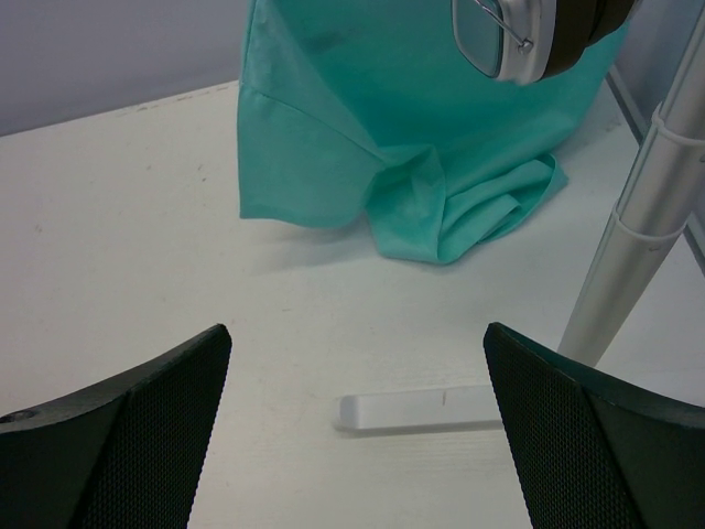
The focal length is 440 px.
Operator: How far do the arm's fingertips sit from the cloth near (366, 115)? Answer in mm.
Robot: 287 mm
